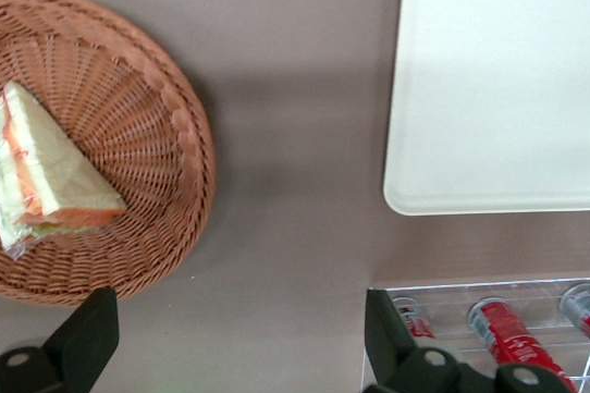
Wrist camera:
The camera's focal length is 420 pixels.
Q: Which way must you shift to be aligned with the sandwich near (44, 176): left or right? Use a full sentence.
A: To line up with the sandwich near (44, 176), the gripper must shift left.
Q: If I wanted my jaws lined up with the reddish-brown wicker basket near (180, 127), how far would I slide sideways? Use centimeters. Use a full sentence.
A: The left/right displacement of the reddish-brown wicker basket near (180, 127) relative to the tool tip is 7.4 cm left.
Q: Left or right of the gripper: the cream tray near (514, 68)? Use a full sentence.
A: For alignment with the cream tray near (514, 68), the direction of travel is right.
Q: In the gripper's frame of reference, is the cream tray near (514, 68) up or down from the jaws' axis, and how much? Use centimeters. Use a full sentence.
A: The gripper's vertical error to the cream tray near (514, 68), expressed in its own frame, is 9.9 cm up.
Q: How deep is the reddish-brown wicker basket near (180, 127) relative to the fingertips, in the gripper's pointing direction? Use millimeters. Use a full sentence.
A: To be level with the reddish-brown wicker basket near (180, 127), the gripper must still advance 231 mm.
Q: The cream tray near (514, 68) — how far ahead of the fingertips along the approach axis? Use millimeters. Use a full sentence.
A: The forward distance from the fingertips along the gripper's axis to the cream tray near (514, 68) is 256 mm.
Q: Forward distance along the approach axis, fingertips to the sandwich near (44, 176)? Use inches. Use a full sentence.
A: Along the gripper's pointing direction, the sandwich near (44, 176) lies ahead of the fingertips by 6.3 in.
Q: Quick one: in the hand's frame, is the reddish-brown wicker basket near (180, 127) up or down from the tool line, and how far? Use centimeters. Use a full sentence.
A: The TCP, moving up or down in the gripper's frame to center on the reddish-brown wicker basket near (180, 127), needs to go 4.4 cm up.
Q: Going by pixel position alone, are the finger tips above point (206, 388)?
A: Yes.
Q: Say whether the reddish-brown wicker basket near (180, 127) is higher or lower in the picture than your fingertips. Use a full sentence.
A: The reddish-brown wicker basket near (180, 127) is higher in the picture.
